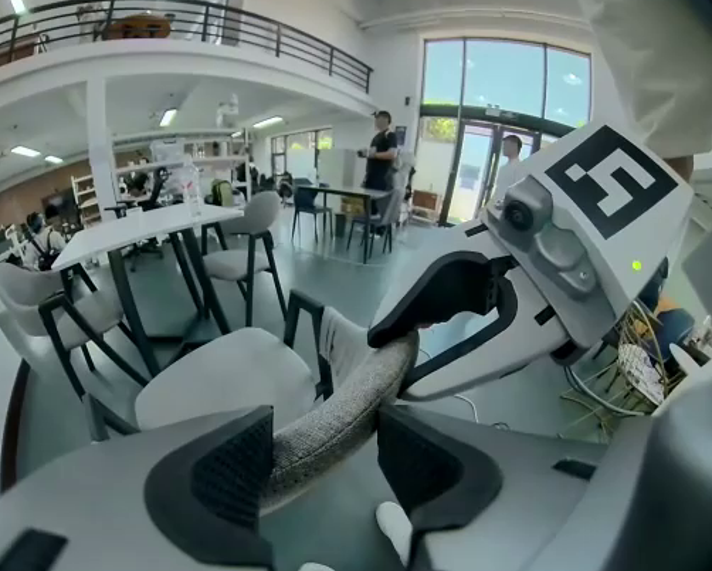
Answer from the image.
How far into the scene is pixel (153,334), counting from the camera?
About 0.95 m from the camera.
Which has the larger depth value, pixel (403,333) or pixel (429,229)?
Pixel (429,229) is further.
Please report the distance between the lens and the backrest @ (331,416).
0.09 m, roughly.
